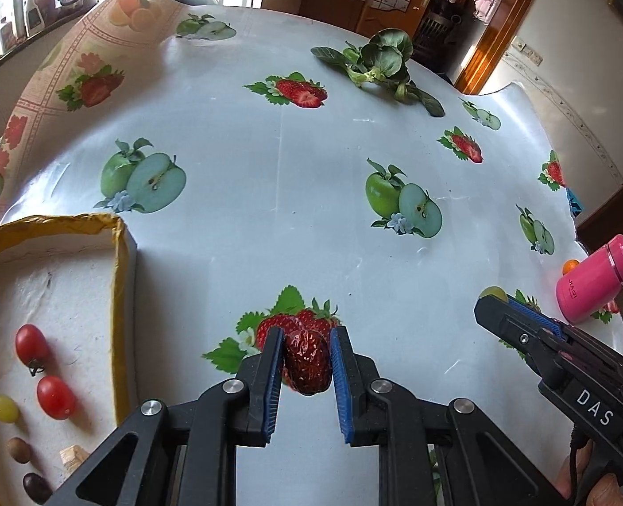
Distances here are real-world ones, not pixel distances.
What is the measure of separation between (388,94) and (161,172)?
0.316 meters

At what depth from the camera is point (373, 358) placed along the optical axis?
0.182 metres

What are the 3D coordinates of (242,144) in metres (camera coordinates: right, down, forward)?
(-0.062, -0.100, 0.231)

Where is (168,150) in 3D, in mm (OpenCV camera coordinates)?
(-131, -96, 214)

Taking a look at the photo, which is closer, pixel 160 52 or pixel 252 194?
pixel 252 194

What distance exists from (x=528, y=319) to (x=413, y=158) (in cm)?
23.0

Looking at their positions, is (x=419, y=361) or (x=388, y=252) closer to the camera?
(x=419, y=361)

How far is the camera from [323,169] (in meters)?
0.244

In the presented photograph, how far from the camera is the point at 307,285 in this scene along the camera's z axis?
0.653 feet

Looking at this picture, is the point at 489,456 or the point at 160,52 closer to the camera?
the point at 489,456

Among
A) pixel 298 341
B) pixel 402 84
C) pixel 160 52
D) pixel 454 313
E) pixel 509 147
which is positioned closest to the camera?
pixel 298 341

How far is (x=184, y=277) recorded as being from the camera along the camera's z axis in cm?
18.0

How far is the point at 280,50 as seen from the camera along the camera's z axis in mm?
292

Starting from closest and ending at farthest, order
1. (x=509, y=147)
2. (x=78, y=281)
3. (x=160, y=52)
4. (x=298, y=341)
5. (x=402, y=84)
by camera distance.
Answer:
(x=298, y=341) → (x=78, y=281) → (x=160, y=52) → (x=402, y=84) → (x=509, y=147)

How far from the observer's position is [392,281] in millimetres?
217

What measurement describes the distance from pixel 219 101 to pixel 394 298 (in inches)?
9.94

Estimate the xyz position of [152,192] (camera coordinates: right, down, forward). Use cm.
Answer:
(-13.4, -5.3, 20.0)

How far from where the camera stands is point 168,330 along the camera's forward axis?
0.159 meters

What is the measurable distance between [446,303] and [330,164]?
16.5cm

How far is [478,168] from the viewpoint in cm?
32.3

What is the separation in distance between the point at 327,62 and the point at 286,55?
0.195 feet

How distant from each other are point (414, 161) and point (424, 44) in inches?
116.69

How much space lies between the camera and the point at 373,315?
0.199 m
